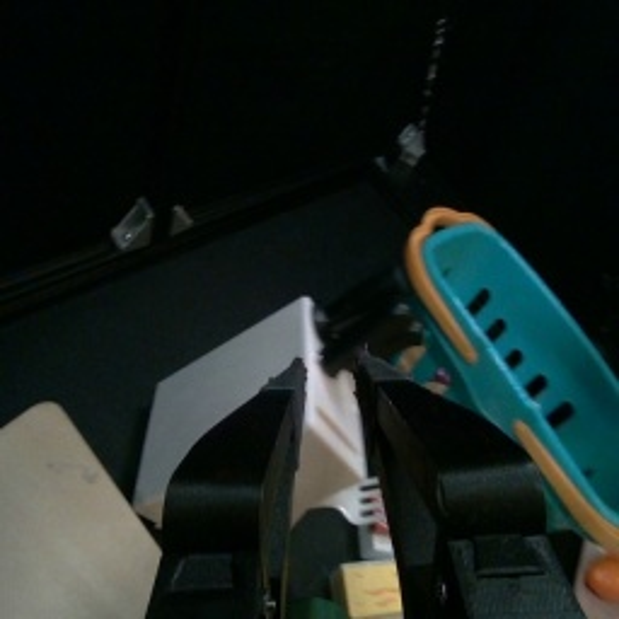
**Question:** For this image, determine the depth of the surface at <334, 126>. Give it in centimeters.
**Answer:** around 53.1 centimeters

**Question:** For this image, determine the depth of the surface at <201, 90>. Give it in centimeters.
**Answer:** around 33.5 centimeters

**Question:** For this image, determine the depth of the surface at <344, 37>. Give it in centimeters.
**Answer:** around 45.3 centimeters

**Question:** For this image, determine the depth of the surface at <346, 187>. Give it in centimeters.
**Answer:** around 60.5 centimeters

